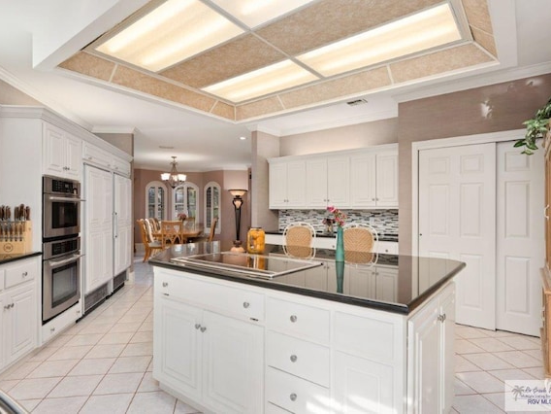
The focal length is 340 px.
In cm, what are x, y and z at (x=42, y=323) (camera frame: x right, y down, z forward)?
(-208, 103, 295)

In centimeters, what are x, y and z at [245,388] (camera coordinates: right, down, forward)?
(-16, 94, 175)

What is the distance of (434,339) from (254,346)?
87cm

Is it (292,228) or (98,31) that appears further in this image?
(292,228)

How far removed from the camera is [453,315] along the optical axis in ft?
6.57

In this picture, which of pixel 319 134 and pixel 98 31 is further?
pixel 319 134

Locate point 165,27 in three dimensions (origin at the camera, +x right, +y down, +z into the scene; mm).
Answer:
(-867, -1406, 2626)

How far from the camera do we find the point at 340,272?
74.0 inches

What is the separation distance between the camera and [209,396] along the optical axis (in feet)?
6.28

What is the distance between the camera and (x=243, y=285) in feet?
5.83

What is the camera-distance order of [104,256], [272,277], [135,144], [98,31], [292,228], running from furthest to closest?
[135,144] > [104,256] > [292,228] > [98,31] > [272,277]

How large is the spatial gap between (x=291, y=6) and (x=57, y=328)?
3.50 metres

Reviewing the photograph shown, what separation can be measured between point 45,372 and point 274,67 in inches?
131

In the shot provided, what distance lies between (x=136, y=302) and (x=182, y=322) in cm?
285

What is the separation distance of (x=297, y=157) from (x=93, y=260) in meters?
3.29

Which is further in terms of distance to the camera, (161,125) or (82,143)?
(161,125)

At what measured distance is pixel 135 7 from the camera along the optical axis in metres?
1.96

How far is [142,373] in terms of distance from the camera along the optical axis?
259cm

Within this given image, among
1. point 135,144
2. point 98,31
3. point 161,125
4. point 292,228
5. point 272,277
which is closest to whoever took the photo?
point 272,277

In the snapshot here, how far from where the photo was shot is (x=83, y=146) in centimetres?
383

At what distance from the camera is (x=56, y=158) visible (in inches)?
127

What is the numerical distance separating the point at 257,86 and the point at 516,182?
288cm

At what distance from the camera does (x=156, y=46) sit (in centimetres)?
284
